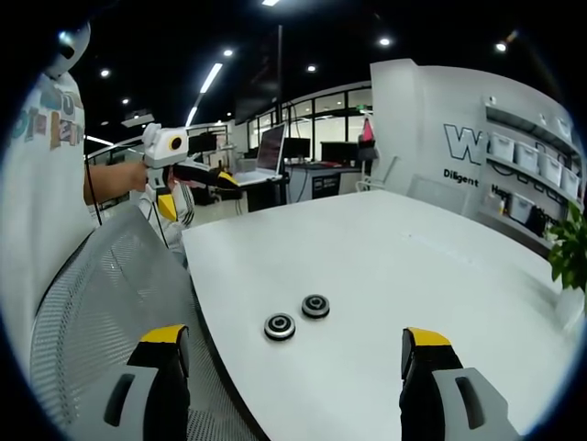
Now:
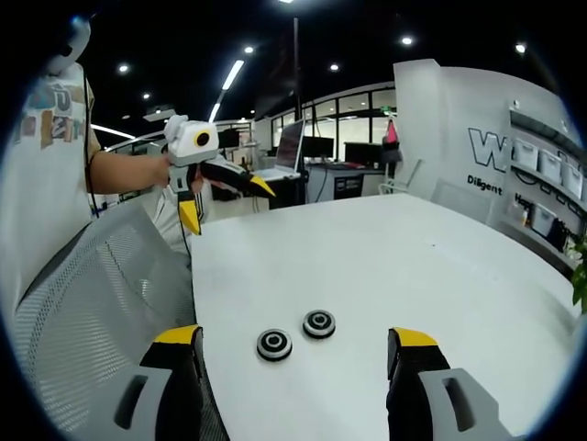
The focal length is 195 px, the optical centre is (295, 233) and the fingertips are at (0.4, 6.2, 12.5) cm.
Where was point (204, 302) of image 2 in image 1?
[206, 294]
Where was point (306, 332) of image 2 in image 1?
[305, 313]
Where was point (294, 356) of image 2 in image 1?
[298, 336]
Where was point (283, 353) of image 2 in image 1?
[288, 333]
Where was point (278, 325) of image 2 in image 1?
[281, 309]
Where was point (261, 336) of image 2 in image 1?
[268, 320]
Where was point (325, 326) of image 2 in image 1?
[320, 307]
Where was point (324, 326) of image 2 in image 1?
[320, 307]
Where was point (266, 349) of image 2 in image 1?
[273, 330]
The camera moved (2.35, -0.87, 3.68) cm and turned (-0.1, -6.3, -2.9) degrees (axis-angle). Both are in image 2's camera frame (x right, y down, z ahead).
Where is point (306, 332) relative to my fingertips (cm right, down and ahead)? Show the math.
In image 1: (305, 313)
Lens distortion: too large to triangulate
Depth by eye ≈ 22.9 cm
Right of the camera ≈ 1.4 cm
Down from the camera ≈ 12.8 cm
From the fingertips = (right, down, depth) − fingertips = (1.4, 12.8, 22.9) − (0.4, 6.2, 12.5) = (1.0, 6.6, 10.4) cm
Between the fingers? no
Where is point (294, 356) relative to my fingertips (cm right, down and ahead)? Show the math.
In image 1: (298, 336)
Lens distortion: large, but it mostly cancels out here
With the camera's turn undone = (298, 336) rotated by (0.1, 6.3, 2.9) degrees = (314, 337)
Shift in x = 314 − 294 = 20 px
Pixels from centre = 314 − 295 = 19 px
Depth = (focal length × move right − pixels from centre × move ahead) / shift = (195 × 2.35 − 19 × 3.68) / 20 = (458.25 − 69.92) / 20 = 388.33 / 20 = 19.4 cm
Right of the camera ≈ -0.1 cm
Down from the camera ≈ 14.4 cm
From the fingertips = (right, down, depth) − fingertips = (-0.1, 14.4, 19.4) − (0.4, 6.2, 12.5) = (-0.5, 8.2, 6.9) cm
Between the fingers? no
